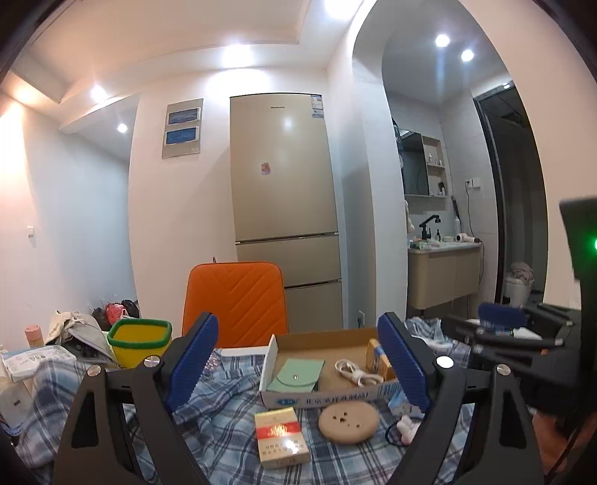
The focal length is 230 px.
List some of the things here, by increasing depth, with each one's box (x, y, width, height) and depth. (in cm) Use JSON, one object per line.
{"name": "small yellow box", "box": [255, 407, 56, 62], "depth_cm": 19.7}
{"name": "round brown object", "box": [318, 401, 61, 44], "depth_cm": 23.3}
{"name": "small yellow box", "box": [366, 338, 30, 43], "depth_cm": 33.5}
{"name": "green pouch", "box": [267, 359, 58, 33], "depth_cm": 34.0}
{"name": "yellow green basket", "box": [107, 319, 65, 49], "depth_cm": 37.1}
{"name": "white cable", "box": [335, 359, 49, 28], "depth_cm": 38.2}
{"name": "cardboard box", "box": [259, 328, 140, 81], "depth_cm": 46.0}
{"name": "orange chair", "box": [182, 262, 106, 86], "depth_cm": 68.8}
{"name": "beige refrigerator", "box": [230, 93, 113, 239], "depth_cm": 112.2}
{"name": "bathroom vanity", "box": [407, 242, 74, 68], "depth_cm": 140.3}

